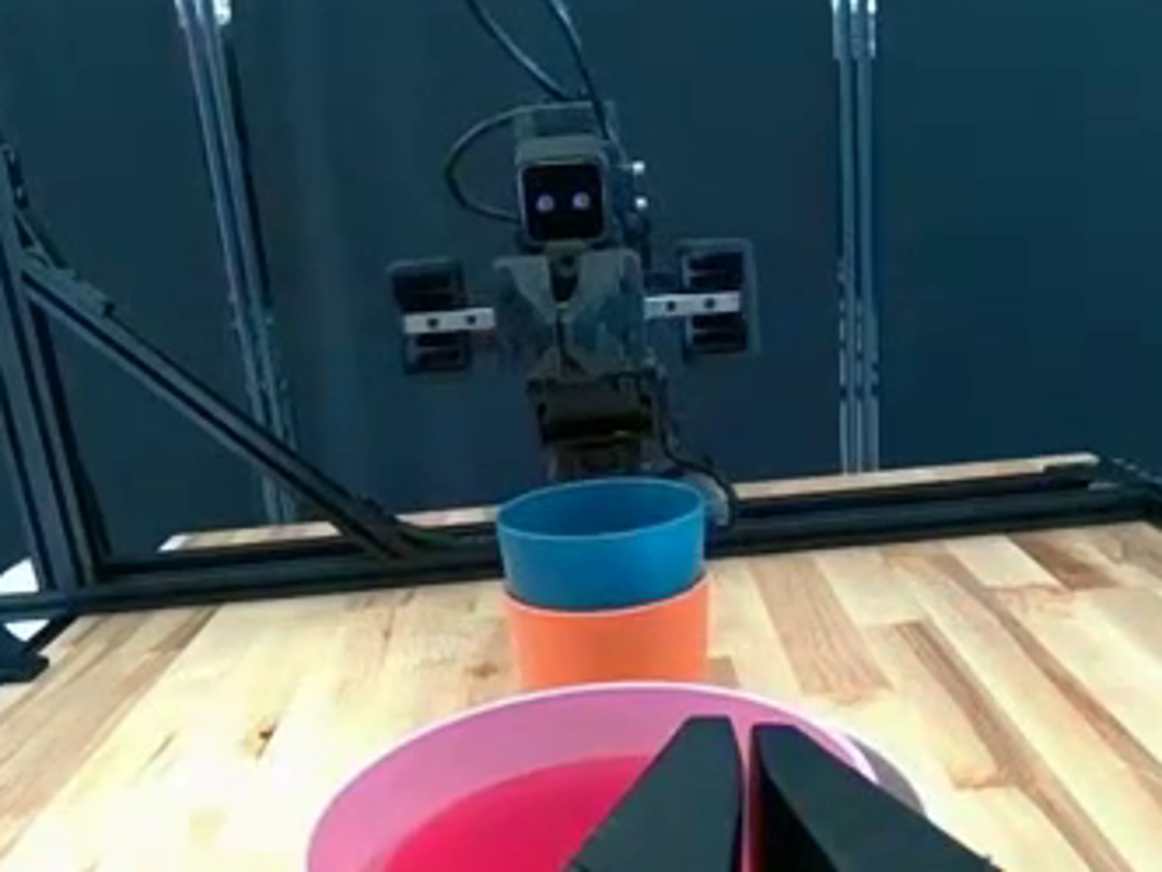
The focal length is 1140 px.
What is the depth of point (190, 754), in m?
0.549
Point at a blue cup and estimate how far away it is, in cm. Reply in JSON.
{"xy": [603, 562], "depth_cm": 39.0}
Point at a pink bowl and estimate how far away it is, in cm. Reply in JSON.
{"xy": [561, 726], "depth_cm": 35.8}
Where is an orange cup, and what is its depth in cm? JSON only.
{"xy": [579, 649], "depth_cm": 39.8}
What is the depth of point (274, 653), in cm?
66.7
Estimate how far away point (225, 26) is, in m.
1.218
